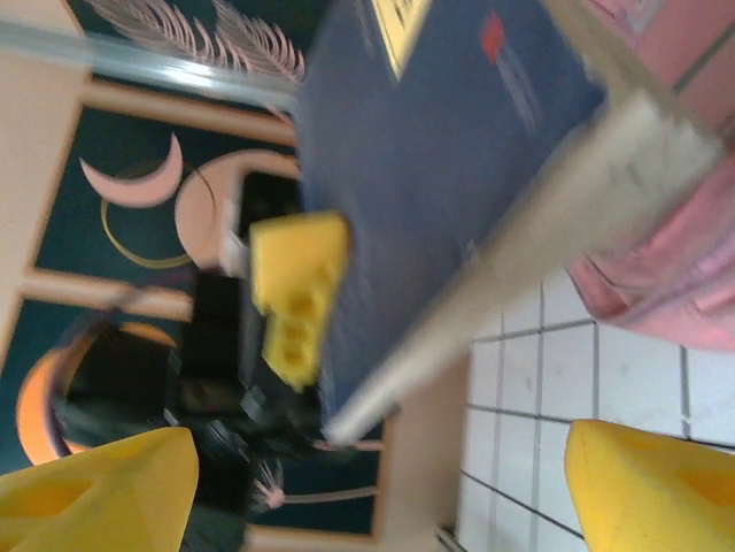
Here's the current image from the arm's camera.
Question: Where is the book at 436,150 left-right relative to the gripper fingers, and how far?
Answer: Right by 1.3 centimetres

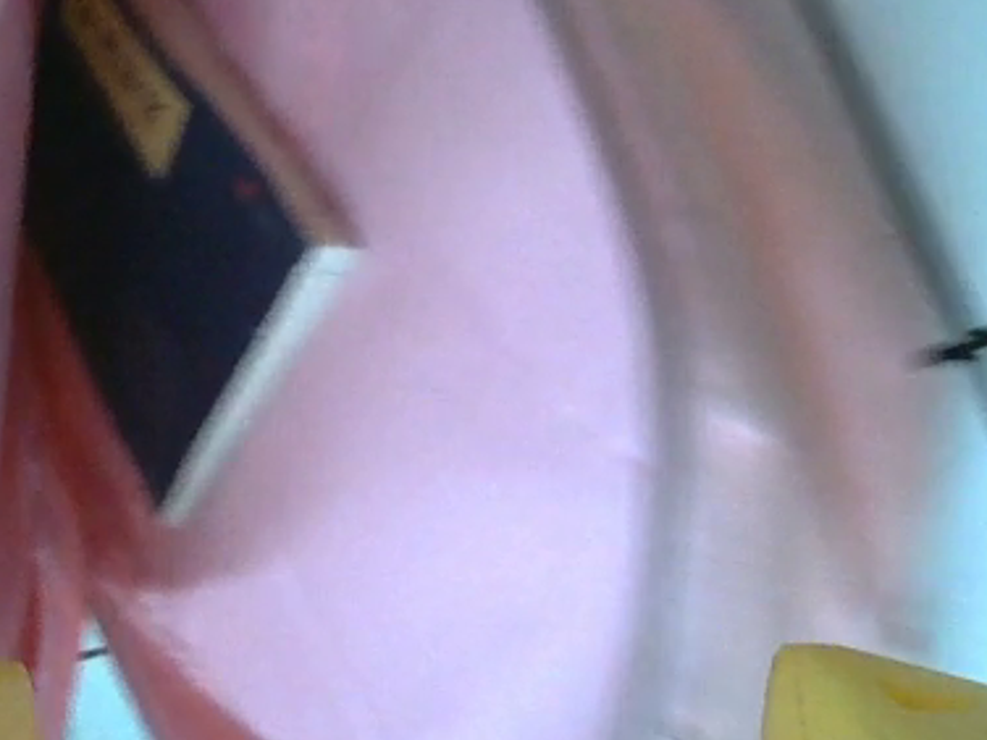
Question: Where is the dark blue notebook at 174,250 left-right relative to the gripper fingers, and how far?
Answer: Left by 6.1 centimetres

